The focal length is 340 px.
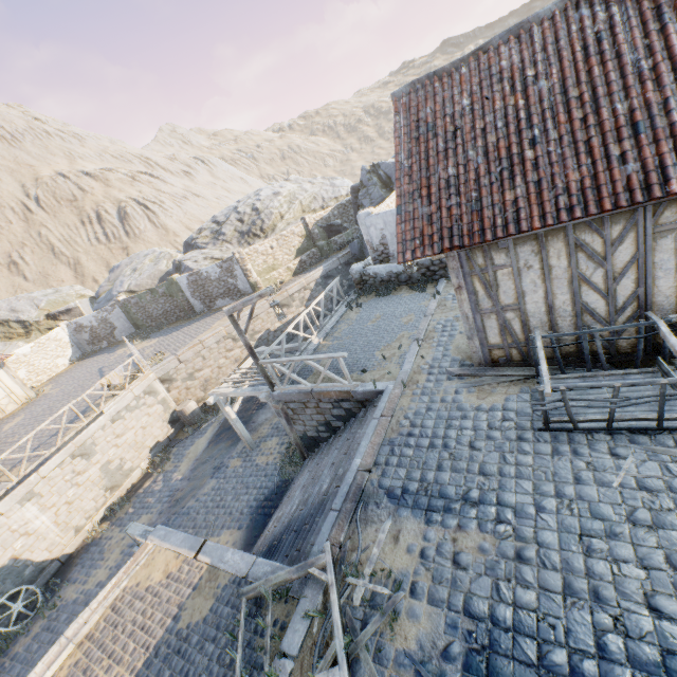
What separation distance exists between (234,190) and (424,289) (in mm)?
78250

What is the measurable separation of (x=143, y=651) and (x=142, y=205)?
63.0 metres

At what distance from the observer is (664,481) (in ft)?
14.5

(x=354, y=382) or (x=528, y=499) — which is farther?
(x=354, y=382)

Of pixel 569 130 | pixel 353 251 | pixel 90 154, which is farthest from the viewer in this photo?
pixel 90 154

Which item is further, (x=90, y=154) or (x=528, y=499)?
(x=90, y=154)

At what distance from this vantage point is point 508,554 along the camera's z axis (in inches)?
173

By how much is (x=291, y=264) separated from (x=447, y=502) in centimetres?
2095

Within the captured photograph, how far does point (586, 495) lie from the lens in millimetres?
4652

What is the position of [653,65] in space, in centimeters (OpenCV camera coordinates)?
(486, -422, 522)

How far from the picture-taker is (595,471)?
16.0ft

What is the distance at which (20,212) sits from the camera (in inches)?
2073

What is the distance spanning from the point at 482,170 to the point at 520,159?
633 mm

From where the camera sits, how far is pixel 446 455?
6.10 meters

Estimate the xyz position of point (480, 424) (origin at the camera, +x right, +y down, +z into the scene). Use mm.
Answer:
(2689, 1630, 6398)

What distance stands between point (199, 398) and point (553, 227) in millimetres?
18310

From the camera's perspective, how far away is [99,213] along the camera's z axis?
173 ft

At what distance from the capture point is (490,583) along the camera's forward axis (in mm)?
4219

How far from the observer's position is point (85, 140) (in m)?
73.7

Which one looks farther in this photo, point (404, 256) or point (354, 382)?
point (354, 382)

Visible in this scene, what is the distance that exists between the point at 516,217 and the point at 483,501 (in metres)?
4.72

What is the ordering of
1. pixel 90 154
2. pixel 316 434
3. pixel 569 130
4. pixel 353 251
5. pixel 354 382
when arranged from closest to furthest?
pixel 569 130 → pixel 354 382 → pixel 316 434 → pixel 353 251 → pixel 90 154

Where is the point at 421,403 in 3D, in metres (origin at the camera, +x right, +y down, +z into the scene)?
(1.85, 1.45, 7.54)
